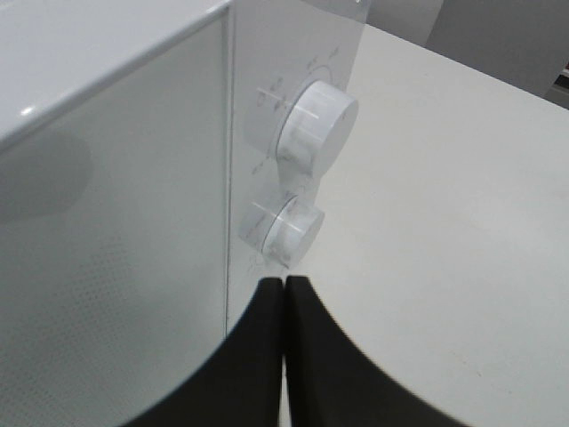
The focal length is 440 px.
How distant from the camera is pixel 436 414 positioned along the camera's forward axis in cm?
6.0

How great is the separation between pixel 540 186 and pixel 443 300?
18.9 centimetres

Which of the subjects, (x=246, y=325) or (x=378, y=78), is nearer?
(x=246, y=325)

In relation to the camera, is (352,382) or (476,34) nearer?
(352,382)

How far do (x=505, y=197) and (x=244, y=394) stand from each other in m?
0.43

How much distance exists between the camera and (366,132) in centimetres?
47.0

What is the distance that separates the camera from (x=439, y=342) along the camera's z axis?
32.3 centimetres

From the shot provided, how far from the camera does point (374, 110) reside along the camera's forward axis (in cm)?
49.7

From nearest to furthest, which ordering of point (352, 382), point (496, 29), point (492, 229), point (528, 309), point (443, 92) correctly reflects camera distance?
point (352, 382) < point (528, 309) < point (492, 229) < point (443, 92) < point (496, 29)

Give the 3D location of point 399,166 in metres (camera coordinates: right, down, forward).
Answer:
(0.117, -0.028, 0.442)

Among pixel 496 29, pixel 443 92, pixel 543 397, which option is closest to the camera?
pixel 543 397

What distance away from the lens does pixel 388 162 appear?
1.458 feet

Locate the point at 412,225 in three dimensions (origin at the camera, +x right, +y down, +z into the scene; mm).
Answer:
(116, 28, 395)

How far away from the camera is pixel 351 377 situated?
71 millimetres

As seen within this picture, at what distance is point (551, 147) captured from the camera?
48.9 centimetres

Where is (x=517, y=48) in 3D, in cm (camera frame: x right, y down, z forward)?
(38.4, -23.8, 72.5)

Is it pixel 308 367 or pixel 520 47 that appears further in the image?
pixel 520 47

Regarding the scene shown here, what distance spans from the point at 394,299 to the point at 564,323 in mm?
134

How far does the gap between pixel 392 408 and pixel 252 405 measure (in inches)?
0.77

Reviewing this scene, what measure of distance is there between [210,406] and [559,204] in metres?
0.47

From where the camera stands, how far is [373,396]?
6.5cm

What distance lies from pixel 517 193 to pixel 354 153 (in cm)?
16.4

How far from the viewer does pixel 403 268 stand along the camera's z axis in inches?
14.30
